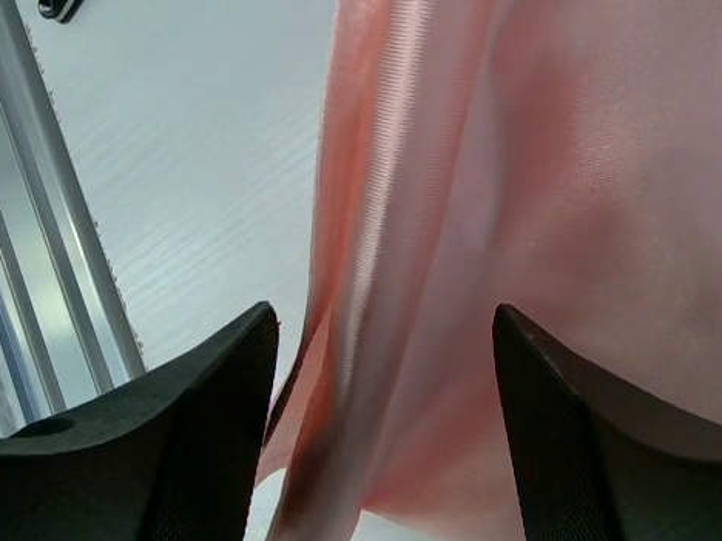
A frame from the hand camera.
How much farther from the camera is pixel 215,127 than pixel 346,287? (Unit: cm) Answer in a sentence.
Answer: Pixel 215,127 is farther by 8.6 cm.
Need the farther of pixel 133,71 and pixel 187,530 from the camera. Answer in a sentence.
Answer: That would be pixel 133,71.
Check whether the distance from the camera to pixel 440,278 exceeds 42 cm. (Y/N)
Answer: N
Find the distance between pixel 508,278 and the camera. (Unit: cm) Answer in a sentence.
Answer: The depth is 16.6 cm.
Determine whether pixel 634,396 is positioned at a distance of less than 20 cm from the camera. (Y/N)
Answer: Y
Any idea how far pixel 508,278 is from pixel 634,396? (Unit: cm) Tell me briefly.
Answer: Roughly 8.0 cm in a straight line.
